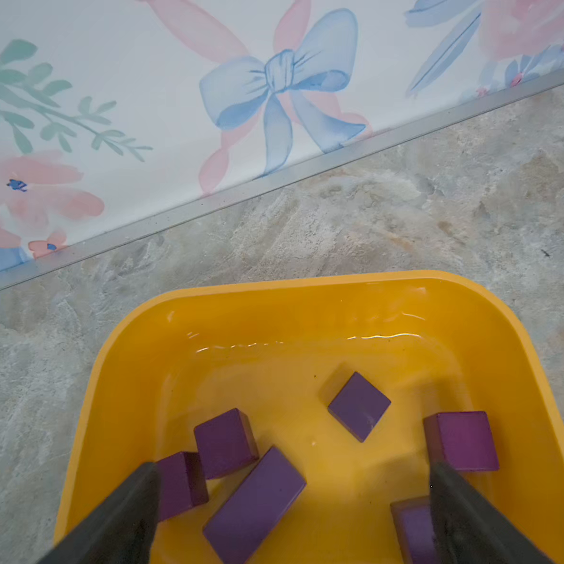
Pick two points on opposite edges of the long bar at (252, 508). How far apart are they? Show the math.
Physical span ≈ 2.9 cm
Edges: (233, 493), (274, 527)
Apparent span = sqrt((274 - 233)^2 + (527 - 493)^2) = 53 px
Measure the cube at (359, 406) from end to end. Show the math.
Physical span ≈ 3.1 cm
Edges: (343, 427), (374, 387)
Apparent span = sqrt((374 - 343)^2 + (427 - 387)^2) = 51 px
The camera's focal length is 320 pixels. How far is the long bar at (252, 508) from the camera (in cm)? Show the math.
Depth = focal length * physical span / apparent span = 320 * 2.9 / 53 = 17.5 cm
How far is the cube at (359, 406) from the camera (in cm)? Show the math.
Depth = focal length * physical span / apparent span = 320 * 3.1 / 51 = 19.5 cm
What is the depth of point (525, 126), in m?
0.327
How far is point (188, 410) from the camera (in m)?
0.230
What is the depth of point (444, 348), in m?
0.227
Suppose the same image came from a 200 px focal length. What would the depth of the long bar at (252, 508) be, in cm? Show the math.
Depth = focal length * physical span / apparent span = 200 * 2.9 / 53 = 10.9 cm
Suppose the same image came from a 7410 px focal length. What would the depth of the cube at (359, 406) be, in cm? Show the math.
Depth = focal length * physical span / apparent span = 7410 * 3.1 / 51 = 450.4 cm
